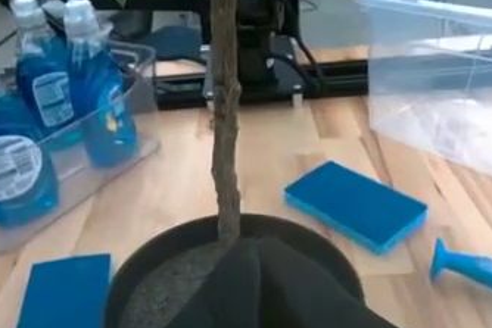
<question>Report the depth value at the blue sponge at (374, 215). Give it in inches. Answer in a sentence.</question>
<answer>The blue sponge at (374, 215) appears at a camera distance of 15.3 inches.</answer>
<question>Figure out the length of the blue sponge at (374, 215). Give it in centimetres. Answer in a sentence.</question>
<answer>The real-world length of the blue sponge at (374, 215) comes to approximately 10.9 centimetres.</answer>
